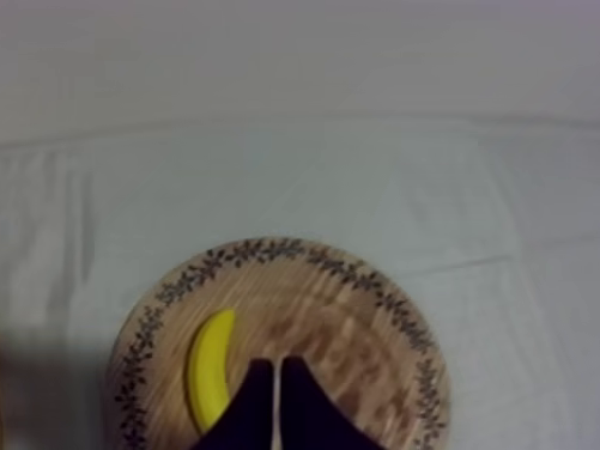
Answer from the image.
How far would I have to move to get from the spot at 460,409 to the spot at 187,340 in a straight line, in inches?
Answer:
11.7 in
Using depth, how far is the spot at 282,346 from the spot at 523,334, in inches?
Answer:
11.7 in
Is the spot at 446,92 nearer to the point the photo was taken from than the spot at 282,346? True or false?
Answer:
False
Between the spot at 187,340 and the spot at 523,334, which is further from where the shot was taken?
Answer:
The spot at 523,334
